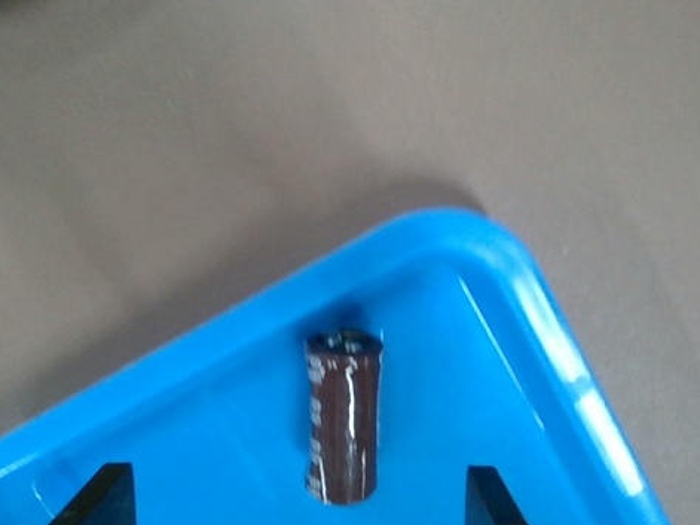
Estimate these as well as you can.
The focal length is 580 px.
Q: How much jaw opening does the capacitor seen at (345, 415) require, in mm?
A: 26 millimeters
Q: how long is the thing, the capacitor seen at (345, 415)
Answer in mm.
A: 68 millimeters
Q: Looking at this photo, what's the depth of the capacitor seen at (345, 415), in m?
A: 0.211 meters
